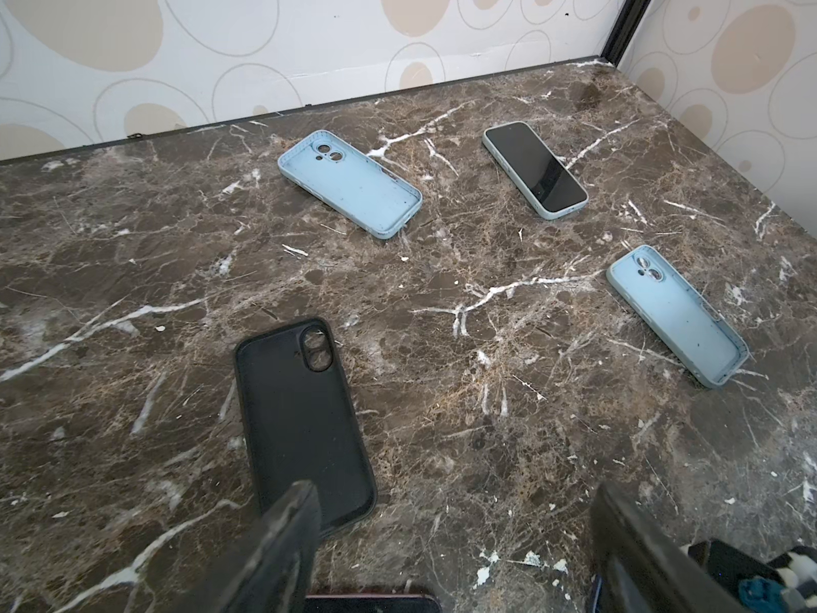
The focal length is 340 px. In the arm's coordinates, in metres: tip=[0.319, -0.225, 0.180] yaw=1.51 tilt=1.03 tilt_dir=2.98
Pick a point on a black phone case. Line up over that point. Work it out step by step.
Black phone case: pixel (296, 405)
Going straight down, the gripper lands at: (410, 525)
Gap right in the picture ≈ -0.090 m
Gap up in the picture ≈ 0.074 m
Picture right, in the arm's axes = (cos(yaw), sin(yaw)) = (cos(1.51), sin(1.51)) = (0.061, 0.998)
Picture up, in the arm's axes = (-sin(yaw), cos(yaw)) = (-0.998, 0.061)
Move = gap right * picture right + gap up * picture up = -0.090 * (0.061, 0.998) + 0.074 * (-0.998, 0.061) = (-0.079, -0.085) m
Goal = tip + move = (0.319, -0.225) + (-0.079, -0.085) = (0.240, -0.310) m
Distance to move = sqrt((-0.079)^2 + (-0.085)^2) = 0.116 m
Lined up to begin with (within 0.02 m)? 0.116 >= 0.02, so no
